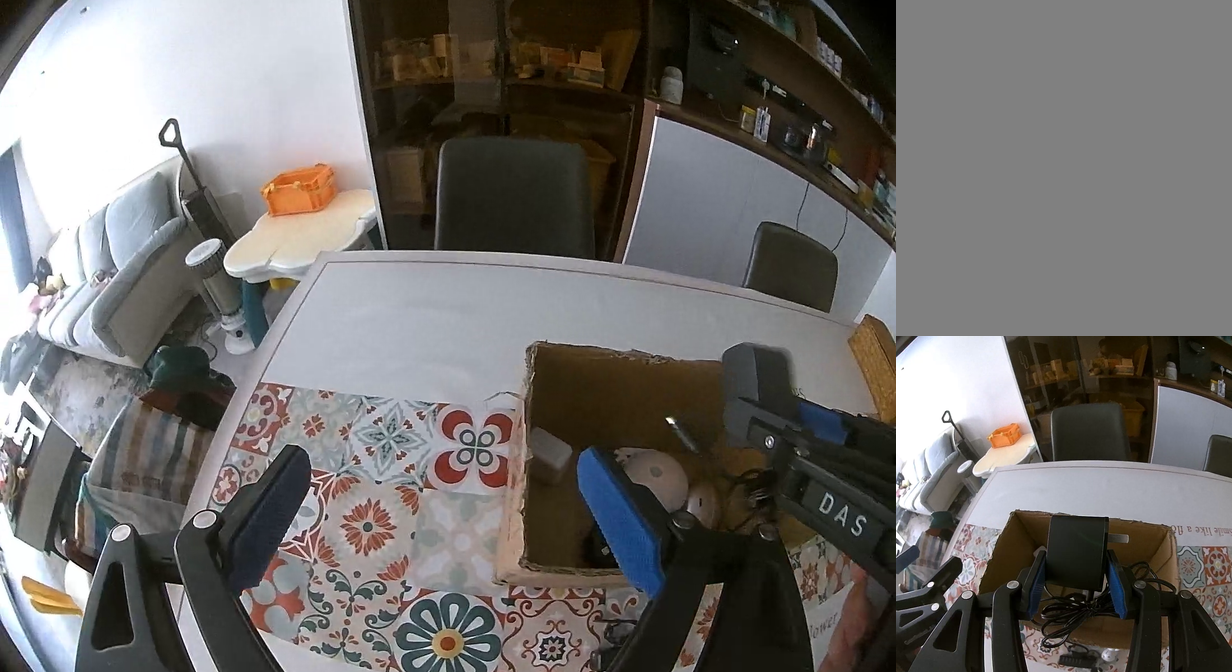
Between the spot at pixel (1121, 511) and the open box @ (1156, 543), the object deeper in the scene is the spot at pixel (1121, 511).
Of the spot at pixel (1005, 409) and the spot at pixel (1133, 607), nearest the camera position is the spot at pixel (1133, 607).
In this photo, of the spot at pixel (1084, 477) and the spot at pixel (1190, 576), the more distant one is the spot at pixel (1084, 477).
The depth of the spot at pixel (999, 494) is 531 mm.
The estimated depth of the spot at pixel (1033, 453) from the camera is 1316 mm.
